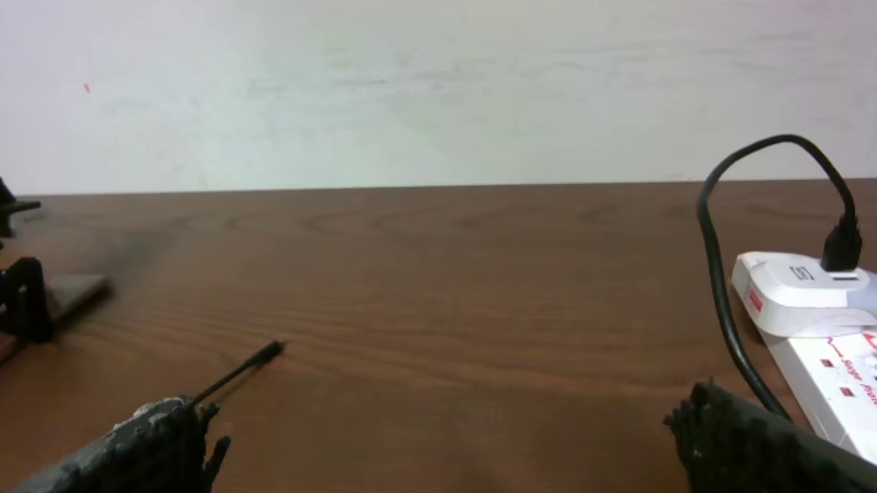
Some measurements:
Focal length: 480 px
the white adapter at <820, 311> distance (gripper tips): 308 mm
